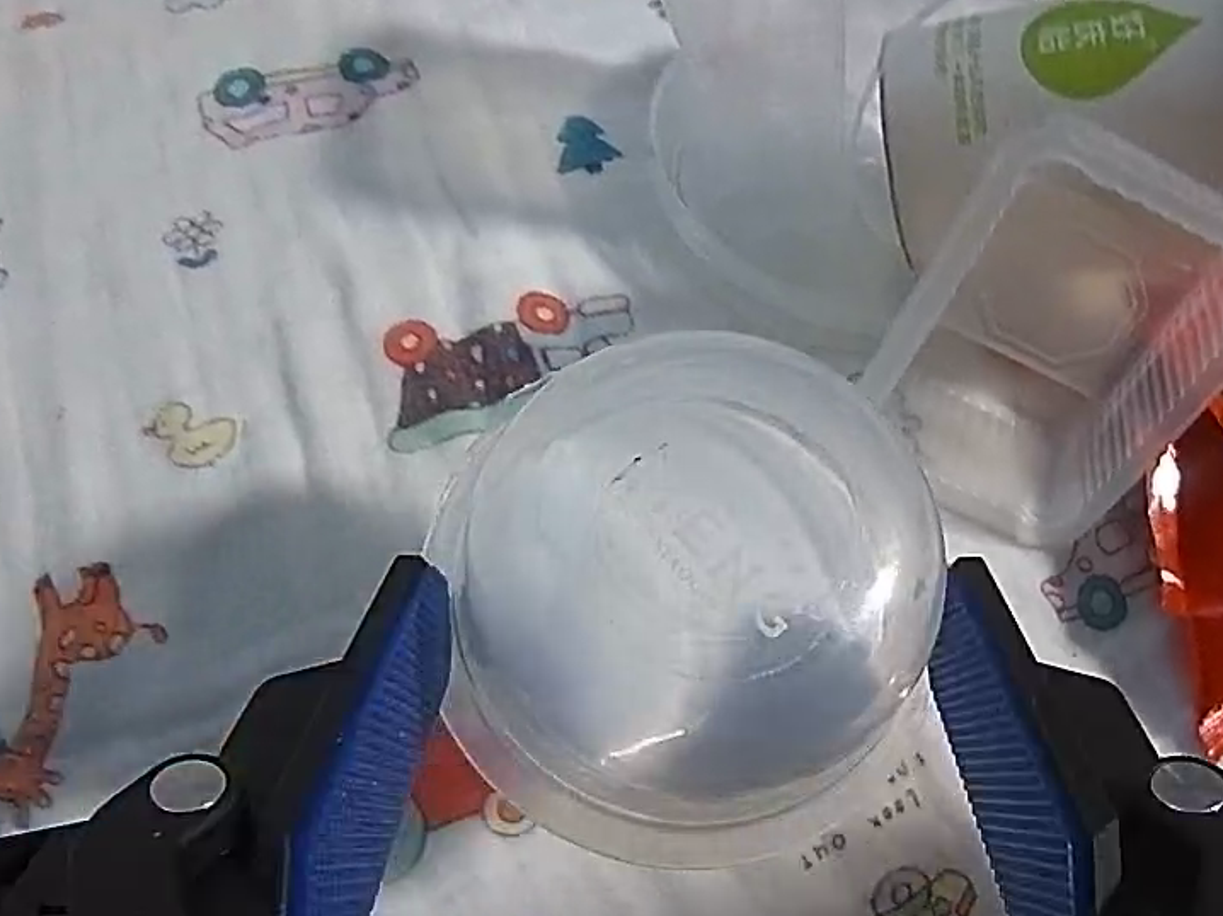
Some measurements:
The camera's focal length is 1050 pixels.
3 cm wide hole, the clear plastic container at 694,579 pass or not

No

